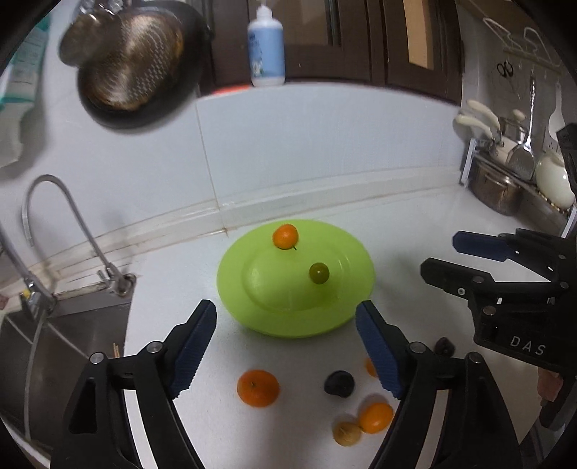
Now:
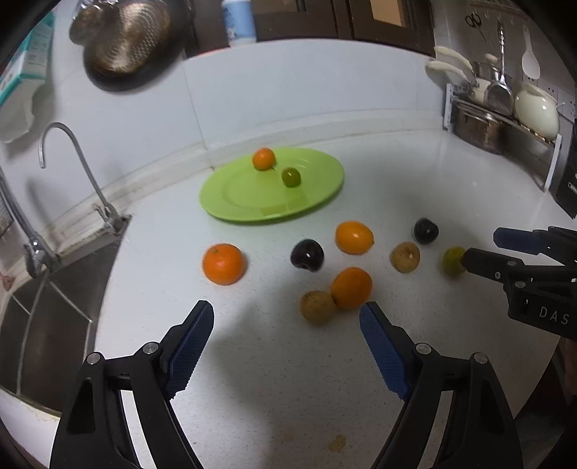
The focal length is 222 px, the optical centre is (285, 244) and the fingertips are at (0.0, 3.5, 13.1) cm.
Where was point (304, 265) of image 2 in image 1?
[336, 393]
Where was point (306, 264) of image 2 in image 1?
[338, 393]
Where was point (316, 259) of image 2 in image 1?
[348, 390]
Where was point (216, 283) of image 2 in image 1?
[250, 405]
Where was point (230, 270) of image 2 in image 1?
[265, 397]
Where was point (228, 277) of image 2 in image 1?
[263, 402]
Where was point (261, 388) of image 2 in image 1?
out of view
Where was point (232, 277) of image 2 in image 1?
[266, 403]
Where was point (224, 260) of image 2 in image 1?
[261, 391]
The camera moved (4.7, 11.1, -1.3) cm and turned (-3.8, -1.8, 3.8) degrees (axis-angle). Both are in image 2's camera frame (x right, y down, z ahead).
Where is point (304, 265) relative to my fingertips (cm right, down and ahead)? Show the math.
Match in image 1: (336, 393)
Lens distortion: too large to triangulate
Depth ≈ 19.6 cm
Right of the camera = (x - centre x) * depth / focal length = (304 - 285) * 19.6 / 222 = 1.7 cm
Down from the camera = (y - centre y) * depth / focal length = (265 - 244) * 19.6 / 222 = 1.9 cm
Offset = (right, down, depth) - fingertips = (1.7, 1.9, 19.6) - (0.0, 3.5, 13.1) = (1.7, -1.6, 6.5) cm
Would the fingertips close on that exact spot? no
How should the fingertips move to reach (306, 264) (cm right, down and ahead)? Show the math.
Match in image 1: (338, 393)
Lens distortion: too large to triangulate
Depth ≈ 19.5 cm
Right of the camera = (x - centre x) * depth / focal length = (306 - 285) * 19.5 / 222 = 1.8 cm
Down from the camera = (y - centre y) * depth / focal length = (264 - 244) * 19.5 / 222 = 1.8 cm
Offset = (right, down, depth) - fingertips = (1.8, 1.8, 19.5) - (0.0, 3.5, 13.1) = (1.8, -1.7, 6.4) cm
Would the fingertips close on that exact spot? no
